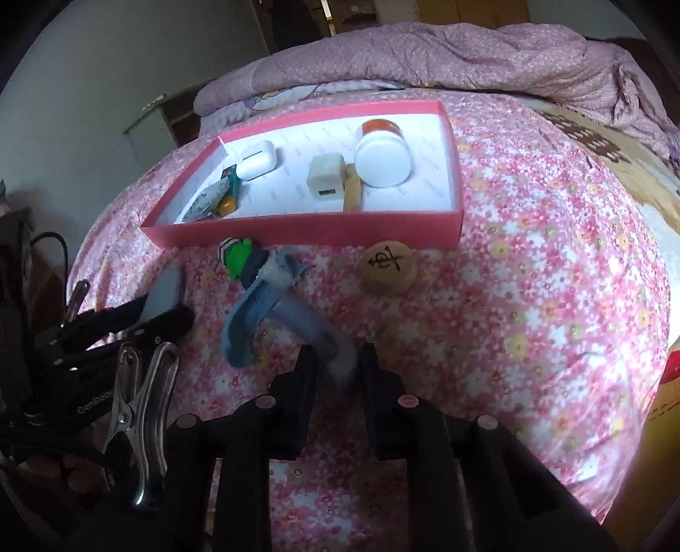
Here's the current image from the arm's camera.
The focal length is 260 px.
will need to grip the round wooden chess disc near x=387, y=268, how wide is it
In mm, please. 31 mm
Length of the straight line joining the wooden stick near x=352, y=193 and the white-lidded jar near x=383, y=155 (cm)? 3.5 cm
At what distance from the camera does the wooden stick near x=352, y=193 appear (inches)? 6.8 in
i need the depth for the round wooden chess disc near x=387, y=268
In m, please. 0.137 m
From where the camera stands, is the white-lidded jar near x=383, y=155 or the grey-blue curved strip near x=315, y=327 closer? The grey-blue curved strip
